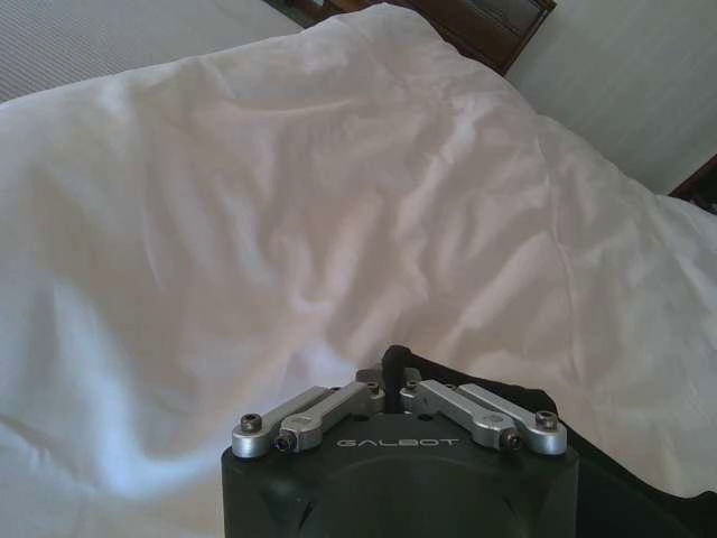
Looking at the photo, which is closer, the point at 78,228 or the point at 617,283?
the point at 78,228

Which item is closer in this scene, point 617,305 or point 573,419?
point 573,419

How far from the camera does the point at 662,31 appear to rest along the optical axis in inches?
104.04

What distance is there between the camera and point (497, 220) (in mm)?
538

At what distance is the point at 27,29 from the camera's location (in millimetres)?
631

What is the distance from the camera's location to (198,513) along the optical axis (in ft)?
0.639

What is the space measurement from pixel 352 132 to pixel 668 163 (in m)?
3.357

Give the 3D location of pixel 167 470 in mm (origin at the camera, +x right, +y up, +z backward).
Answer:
(-86, -87, -196)

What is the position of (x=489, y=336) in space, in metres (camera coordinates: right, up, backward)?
(0.108, -0.052, -0.367)

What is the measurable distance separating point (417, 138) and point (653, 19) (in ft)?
9.669

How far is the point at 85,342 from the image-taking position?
19.2cm

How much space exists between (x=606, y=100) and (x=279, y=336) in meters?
3.345

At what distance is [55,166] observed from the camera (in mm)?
225

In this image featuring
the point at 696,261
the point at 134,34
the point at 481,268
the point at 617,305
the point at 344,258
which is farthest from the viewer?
the point at 696,261

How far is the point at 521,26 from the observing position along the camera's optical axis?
2.407 metres

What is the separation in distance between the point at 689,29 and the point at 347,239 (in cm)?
330.1

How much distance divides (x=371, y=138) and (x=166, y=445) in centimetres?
41.0

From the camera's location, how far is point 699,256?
952mm

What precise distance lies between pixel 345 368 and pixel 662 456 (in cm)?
31.1

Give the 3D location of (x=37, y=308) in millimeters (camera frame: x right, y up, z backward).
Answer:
(-134, -14, -183)

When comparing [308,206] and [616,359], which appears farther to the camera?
[616,359]

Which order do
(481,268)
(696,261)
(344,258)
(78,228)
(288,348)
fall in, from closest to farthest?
(78,228), (288,348), (344,258), (481,268), (696,261)

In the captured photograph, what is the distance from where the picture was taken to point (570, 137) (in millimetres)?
1226
